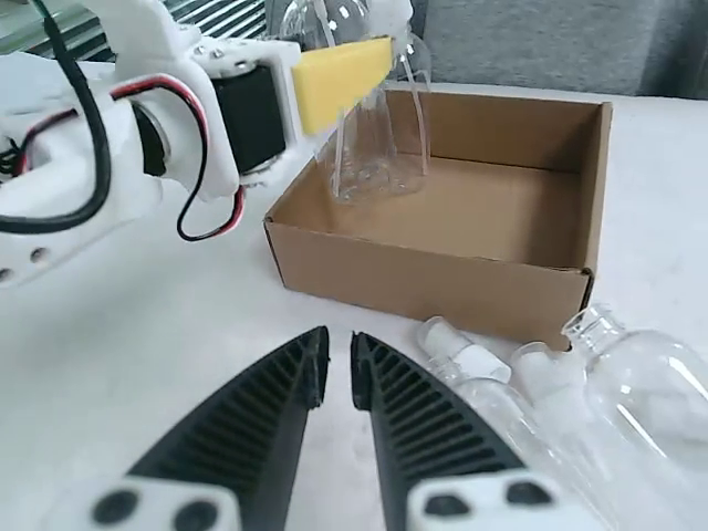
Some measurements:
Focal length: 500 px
> Give me the depth of pixel (x=566, y=503). (in inches)
2.8 in
> Give me the depth of the box near (x=443, y=282). (in inches)
8.9 in
> Give me the depth of pixel (x=188, y=399). (in inches)
9.2 in
> Give me the depth of pixel (x=586, y=455). (in inches)
7.9 in
> Give me the depth of pixel (x=394, y=231). (in inches)
11.9 in
> Give me the depth of pixel (x=111, y=143). (in inches)
5.3 in
> Give the depth of pixel (x=470, y=280) relative to the camera. (in inches)
8.7 in
> Pixel (x=146, y=230) — depth (inches)?
12.7 in
